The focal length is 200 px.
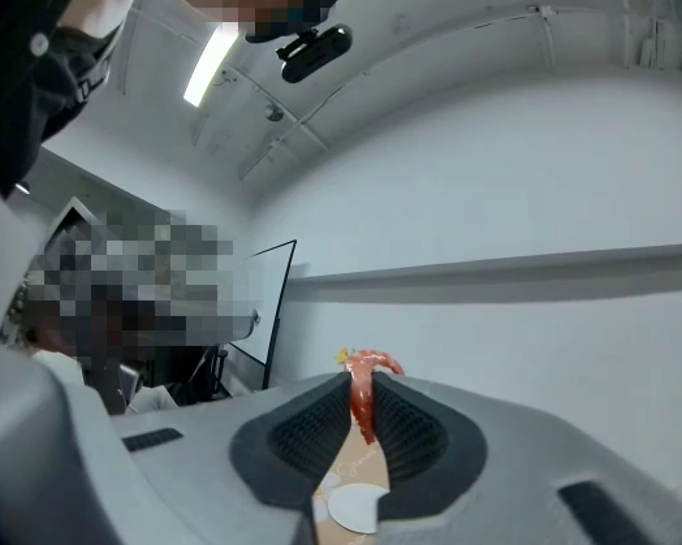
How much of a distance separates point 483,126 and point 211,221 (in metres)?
3.560

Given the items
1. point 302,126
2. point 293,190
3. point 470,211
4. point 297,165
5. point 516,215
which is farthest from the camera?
point 297,165

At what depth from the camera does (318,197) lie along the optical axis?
1.807 meters

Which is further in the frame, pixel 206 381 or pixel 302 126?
pixel 302 126

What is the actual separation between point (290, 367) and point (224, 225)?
2.656 metres

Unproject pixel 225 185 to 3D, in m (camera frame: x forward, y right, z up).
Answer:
(3.041, -2.010, 1.503)

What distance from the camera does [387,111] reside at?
153.9 cm

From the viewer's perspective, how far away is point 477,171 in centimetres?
80.0

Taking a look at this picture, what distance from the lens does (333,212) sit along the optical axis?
1526 mm

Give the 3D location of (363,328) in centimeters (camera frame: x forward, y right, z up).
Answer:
(114.9, 13.5, -33.9)

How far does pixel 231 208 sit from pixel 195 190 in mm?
651

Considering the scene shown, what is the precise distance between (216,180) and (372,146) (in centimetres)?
281.3

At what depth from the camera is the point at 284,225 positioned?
2118mm

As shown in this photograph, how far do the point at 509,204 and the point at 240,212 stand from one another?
3665 mm

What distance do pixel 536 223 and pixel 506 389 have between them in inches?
26.88

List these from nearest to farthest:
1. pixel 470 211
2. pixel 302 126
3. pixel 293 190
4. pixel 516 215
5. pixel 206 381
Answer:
1. pixel 516 215
2. pixel 470 211
3. pixel 206 381
4. pixel 302 126
5. pixel 293 190

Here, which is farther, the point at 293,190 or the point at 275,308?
the point at 293,190

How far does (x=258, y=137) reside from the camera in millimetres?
2416

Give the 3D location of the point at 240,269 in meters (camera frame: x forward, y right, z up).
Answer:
(2.178, -1.173, 0.034)

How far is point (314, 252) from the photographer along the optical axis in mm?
1506

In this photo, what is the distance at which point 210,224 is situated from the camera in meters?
2.853

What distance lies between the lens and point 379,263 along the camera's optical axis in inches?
40.80

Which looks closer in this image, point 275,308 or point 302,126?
point 275,308
